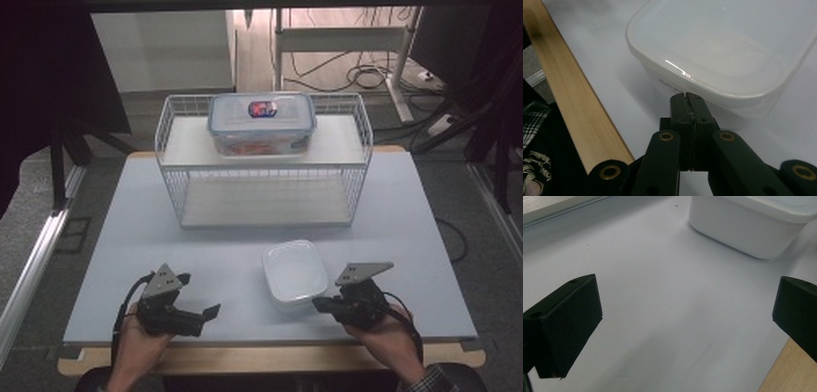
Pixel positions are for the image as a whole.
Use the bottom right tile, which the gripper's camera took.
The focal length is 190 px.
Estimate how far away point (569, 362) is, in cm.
7.1
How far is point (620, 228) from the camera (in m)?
0.22
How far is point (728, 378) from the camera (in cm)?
13.6
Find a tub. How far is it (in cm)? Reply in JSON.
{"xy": [755, 218], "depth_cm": 17.4}
